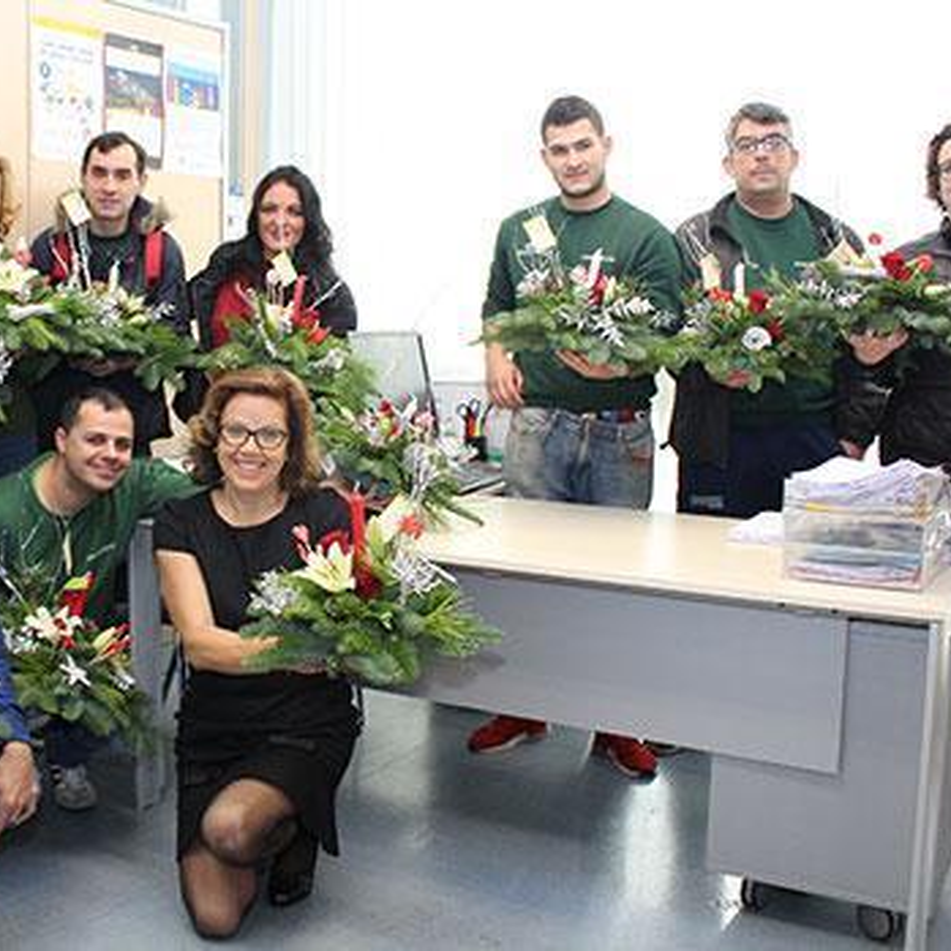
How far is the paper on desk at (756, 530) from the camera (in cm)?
319.3
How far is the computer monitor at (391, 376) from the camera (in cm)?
464.5
